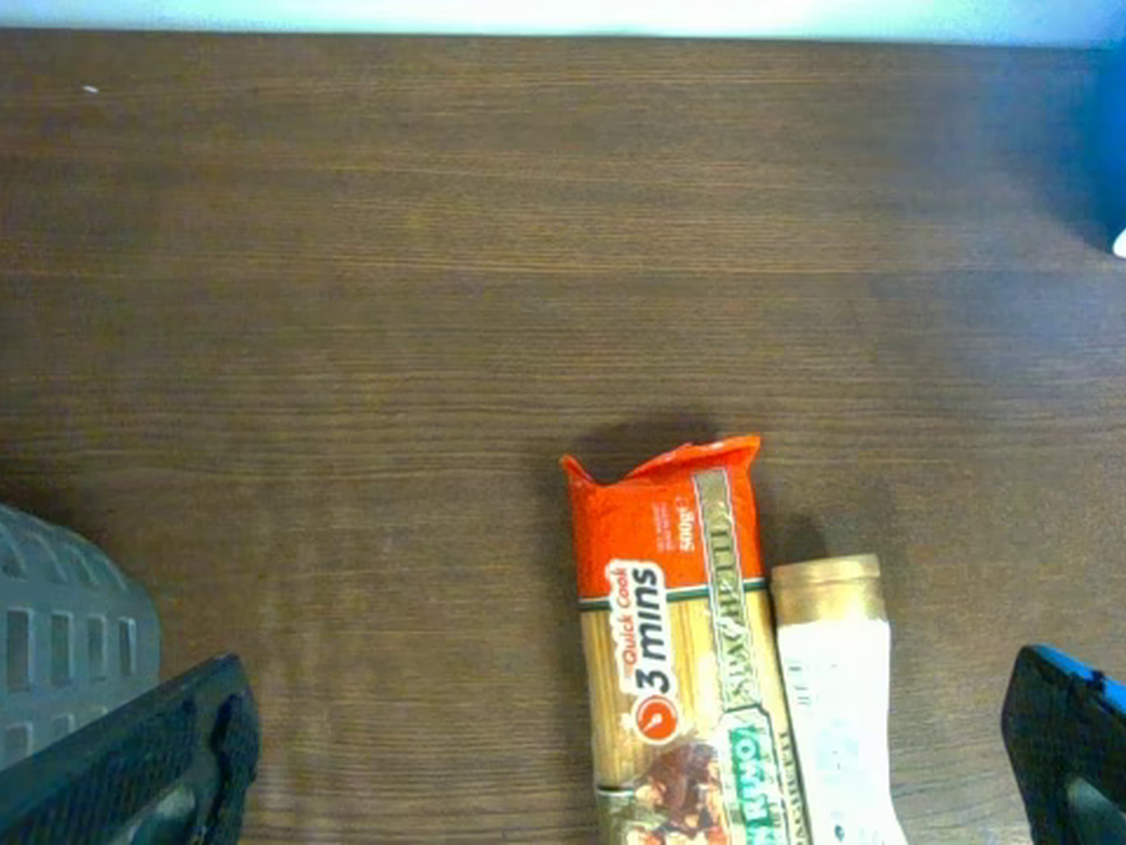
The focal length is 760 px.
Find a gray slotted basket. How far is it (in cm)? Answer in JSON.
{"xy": [19, 623], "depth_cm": 23.1}
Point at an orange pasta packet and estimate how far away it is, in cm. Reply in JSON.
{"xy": [693, 749], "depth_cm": 31.2}
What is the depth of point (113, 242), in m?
0.387
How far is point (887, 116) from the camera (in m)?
0.439
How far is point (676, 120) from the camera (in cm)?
42.8
